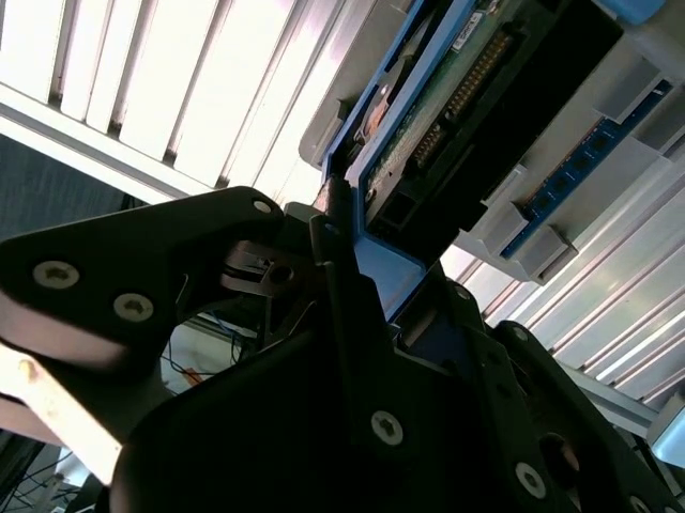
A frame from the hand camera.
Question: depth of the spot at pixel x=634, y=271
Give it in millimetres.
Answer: 330 millimeters

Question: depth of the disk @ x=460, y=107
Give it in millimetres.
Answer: 104 millimeters

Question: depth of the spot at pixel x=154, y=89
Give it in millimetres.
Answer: 272 millimeters

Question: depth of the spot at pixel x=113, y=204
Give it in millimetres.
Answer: 1258 millimeters

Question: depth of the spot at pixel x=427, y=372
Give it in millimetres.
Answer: 88 millimeters

